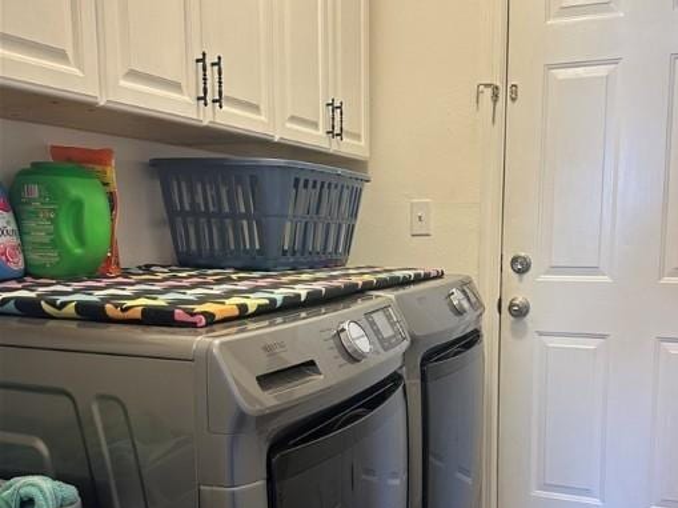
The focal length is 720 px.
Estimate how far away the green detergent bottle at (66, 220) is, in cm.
146.8
